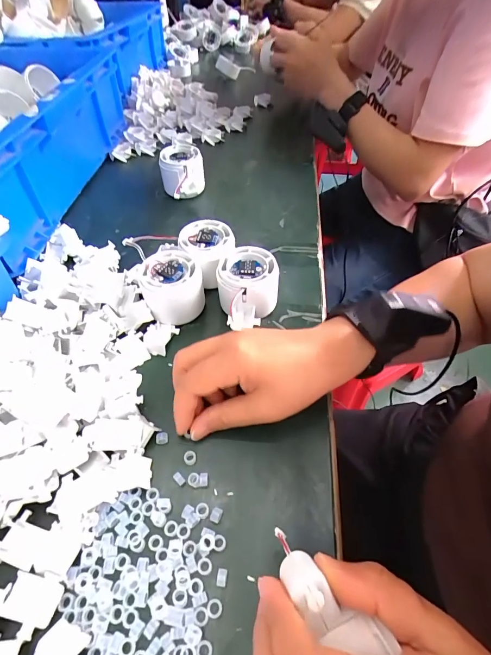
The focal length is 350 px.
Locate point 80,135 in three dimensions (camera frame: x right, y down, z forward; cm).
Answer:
(-23.0, -26.7, 48.0)

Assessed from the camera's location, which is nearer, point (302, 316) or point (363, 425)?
point (302, 316)

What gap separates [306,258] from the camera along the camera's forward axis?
408 millimetres

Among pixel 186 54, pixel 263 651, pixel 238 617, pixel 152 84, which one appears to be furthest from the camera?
pixel 186 54

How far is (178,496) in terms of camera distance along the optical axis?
242 mm

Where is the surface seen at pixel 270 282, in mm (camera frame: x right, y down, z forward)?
(23, -42, 317)

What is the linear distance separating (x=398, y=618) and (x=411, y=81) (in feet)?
2.370

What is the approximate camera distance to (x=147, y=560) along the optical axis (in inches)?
8.53

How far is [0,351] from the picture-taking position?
0.905ft

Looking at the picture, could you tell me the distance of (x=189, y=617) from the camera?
7.83 inches

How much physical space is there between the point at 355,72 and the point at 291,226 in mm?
613

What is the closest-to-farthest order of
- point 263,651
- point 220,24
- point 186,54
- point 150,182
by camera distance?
point 263,651, point 150,182, point 186,54, point 220,24

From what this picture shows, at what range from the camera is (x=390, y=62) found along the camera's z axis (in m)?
0.674

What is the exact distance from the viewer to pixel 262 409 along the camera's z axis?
0.249m

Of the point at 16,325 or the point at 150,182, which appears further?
the point at 150,182

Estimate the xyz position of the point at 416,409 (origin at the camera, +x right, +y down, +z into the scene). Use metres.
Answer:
(0.232, 0.111, 0.469)

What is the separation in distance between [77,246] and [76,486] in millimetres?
276

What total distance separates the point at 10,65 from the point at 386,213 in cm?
69.6

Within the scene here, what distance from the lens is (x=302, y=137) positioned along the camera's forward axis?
0.564 m

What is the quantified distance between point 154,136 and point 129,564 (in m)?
0.619

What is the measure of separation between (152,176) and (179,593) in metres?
0.550

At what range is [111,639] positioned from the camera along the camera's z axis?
0.194 meters

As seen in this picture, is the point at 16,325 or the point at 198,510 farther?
the point at 16,325
